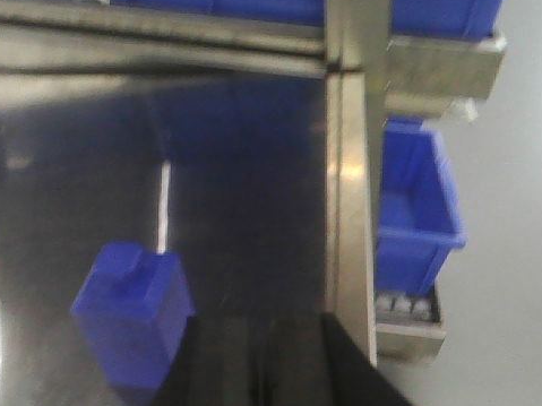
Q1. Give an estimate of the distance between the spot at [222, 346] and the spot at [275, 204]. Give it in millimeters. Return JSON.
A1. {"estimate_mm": 353}

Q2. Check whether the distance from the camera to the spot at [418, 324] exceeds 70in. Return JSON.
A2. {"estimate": false}

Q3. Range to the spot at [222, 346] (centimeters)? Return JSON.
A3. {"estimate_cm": 10.2}

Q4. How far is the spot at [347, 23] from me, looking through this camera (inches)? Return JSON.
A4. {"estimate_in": 23.4}

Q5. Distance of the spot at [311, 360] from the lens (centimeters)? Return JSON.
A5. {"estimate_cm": 9.9}

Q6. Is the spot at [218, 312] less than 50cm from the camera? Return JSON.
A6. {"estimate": true}

